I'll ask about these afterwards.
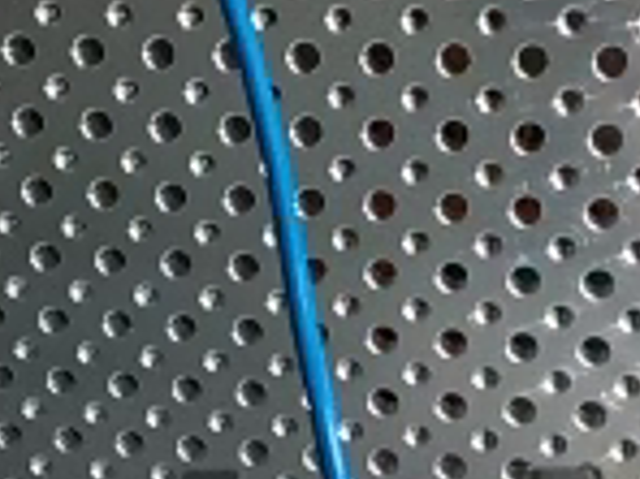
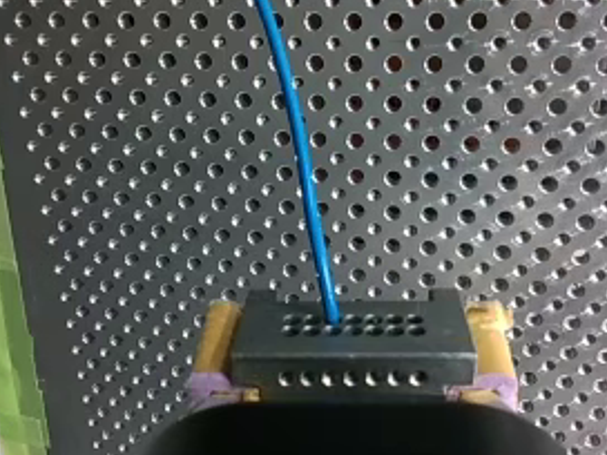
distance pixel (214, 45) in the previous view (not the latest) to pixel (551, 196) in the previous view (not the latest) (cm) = 9.9
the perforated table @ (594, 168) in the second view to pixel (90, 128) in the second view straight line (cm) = 27.3
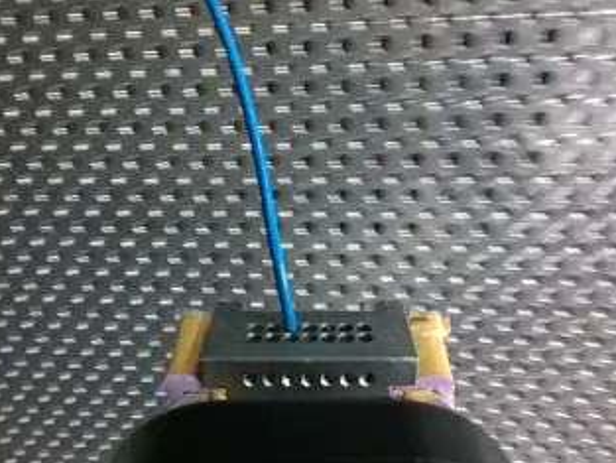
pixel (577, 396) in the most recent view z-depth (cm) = 36.4
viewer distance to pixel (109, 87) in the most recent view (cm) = 33.1
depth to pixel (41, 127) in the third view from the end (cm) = 37.7
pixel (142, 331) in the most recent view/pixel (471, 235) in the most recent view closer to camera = pixel (471, 235) in the most recent view
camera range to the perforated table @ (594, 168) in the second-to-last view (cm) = 32.9
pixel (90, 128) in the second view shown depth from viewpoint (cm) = 38.8
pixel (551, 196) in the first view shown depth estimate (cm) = 34.8
